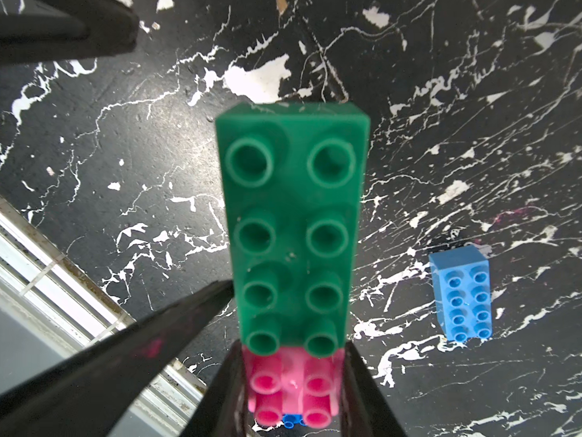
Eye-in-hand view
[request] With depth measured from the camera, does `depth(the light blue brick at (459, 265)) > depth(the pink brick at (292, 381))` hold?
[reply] yes
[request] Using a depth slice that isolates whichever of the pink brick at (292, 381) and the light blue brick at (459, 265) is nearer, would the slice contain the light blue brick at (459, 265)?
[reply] no
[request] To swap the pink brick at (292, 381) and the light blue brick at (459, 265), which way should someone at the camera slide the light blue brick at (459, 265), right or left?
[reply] left
